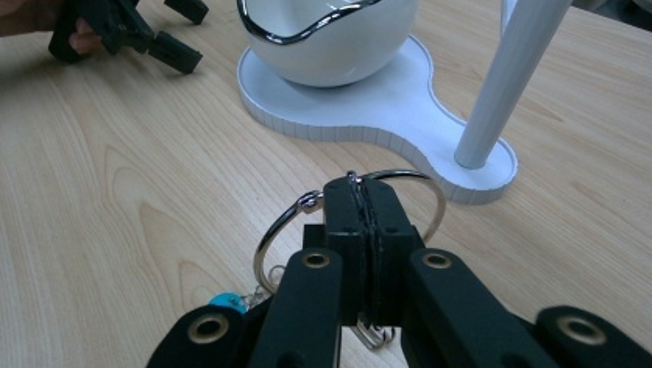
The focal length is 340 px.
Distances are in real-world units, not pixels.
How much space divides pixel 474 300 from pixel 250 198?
18.1 cm

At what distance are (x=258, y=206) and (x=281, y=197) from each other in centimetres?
1.6

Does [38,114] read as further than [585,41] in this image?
No

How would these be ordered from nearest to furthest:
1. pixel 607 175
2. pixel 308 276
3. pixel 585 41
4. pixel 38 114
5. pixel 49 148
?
1. pixel 308 276
2. pixel 607 175
3. pixel 49 148
4. pixel 38 114
5. pixel 585 41

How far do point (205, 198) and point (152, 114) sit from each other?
0.108m

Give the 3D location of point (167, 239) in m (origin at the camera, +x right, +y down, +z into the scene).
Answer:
(-0.097, 0.034, 0.206)

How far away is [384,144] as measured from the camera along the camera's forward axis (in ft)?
0.807

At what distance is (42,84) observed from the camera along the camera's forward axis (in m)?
0.310

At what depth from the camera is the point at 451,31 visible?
0.344m

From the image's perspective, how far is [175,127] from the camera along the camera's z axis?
269 mm

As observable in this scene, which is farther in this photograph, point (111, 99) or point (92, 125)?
point (111, 99)

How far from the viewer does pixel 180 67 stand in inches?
11.90

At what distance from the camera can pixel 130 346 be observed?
0.169 metres

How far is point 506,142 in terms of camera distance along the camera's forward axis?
226 millimetres

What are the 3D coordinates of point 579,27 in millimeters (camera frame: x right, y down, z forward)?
(258, -160, 343)

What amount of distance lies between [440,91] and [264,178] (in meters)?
0.165

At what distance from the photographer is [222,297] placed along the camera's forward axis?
17.8 cm
